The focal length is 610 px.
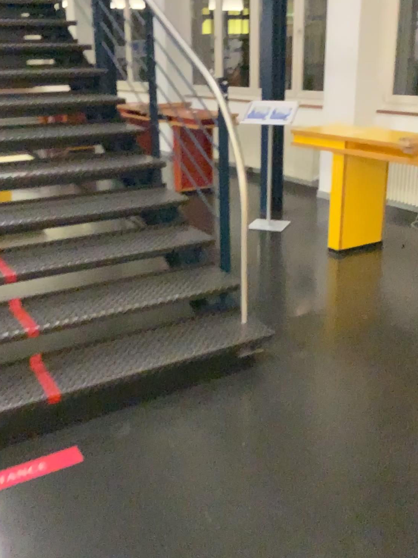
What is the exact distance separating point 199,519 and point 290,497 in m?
0.33

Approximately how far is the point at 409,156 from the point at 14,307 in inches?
104

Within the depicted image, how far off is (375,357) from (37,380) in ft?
5.35

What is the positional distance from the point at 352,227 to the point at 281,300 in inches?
48.5

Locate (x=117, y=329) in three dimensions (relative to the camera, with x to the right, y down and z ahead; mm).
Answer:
(-474, 260, 3148)

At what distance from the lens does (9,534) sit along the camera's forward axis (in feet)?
6.49

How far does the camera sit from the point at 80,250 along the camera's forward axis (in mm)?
3200

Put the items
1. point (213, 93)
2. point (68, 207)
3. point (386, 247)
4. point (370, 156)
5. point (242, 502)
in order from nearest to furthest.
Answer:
point (242, 502) < point (213, 93) < point (68, 207) < point (370, 156) < point (386, 247)

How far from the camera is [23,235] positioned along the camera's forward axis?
3186 millimetres

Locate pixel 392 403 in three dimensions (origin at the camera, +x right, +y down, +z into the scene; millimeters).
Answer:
(795, 538, 2650)

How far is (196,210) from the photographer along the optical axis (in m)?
3.59

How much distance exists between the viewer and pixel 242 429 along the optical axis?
8.20 feet

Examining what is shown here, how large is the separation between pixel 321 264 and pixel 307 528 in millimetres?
2655

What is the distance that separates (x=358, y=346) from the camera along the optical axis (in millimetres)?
3182

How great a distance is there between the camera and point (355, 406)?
2.64 meters

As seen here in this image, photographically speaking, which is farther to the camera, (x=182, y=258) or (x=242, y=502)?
(x=182, y=258)

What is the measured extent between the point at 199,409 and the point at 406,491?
910mm

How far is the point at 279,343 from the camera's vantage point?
10.6ft

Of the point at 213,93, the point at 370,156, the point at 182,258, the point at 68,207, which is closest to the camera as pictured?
the point at 213,93

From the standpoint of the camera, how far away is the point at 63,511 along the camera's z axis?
207 cm

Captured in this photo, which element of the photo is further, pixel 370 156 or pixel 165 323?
pixel 370 156

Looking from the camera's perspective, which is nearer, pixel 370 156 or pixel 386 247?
pixel 370 156

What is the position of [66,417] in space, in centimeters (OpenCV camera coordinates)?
(-61, 59, 261)
